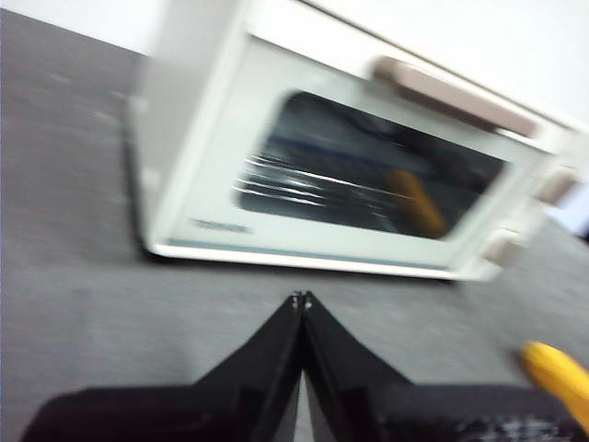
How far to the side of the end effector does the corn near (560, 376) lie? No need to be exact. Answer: Right by 0.23 m
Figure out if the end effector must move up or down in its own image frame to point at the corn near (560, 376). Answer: Down
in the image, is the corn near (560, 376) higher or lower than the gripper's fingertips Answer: Lower
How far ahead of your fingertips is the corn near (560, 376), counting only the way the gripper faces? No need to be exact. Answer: Approx. 0.20 m
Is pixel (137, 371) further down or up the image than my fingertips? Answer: Down
